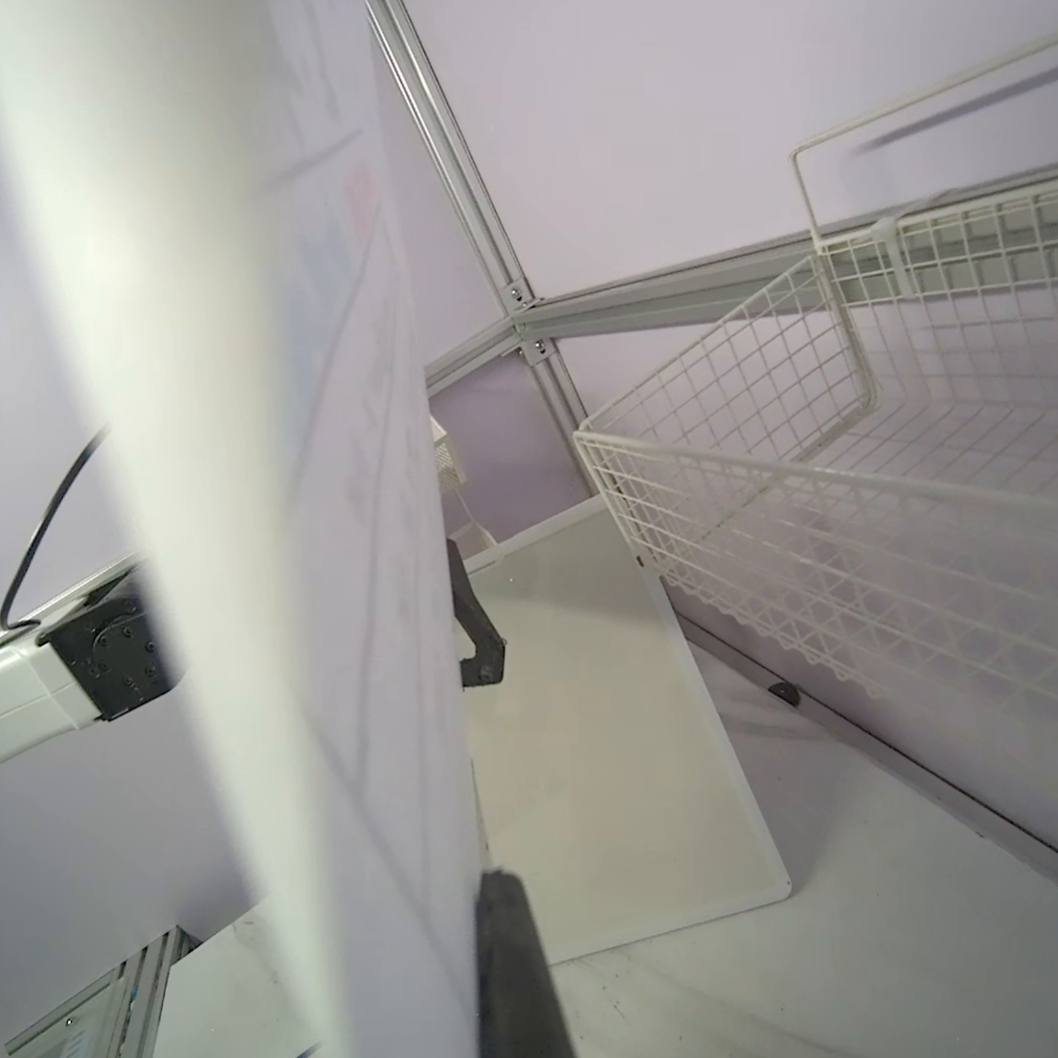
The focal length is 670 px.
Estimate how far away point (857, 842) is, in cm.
49.9
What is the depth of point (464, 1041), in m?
0.067
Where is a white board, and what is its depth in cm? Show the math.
Pixel: (625, 826)
Endpoints: (499, 545), (667, 931)
Span in pixels = √((667 - 499)² + (931 - 545)²) = 421 px
Actual span ≈ 30.6 cm
Depth = focal length × actual span / span in pixels = 670 × 30.6 / 421 = 48.7 cm
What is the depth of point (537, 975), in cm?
7.4
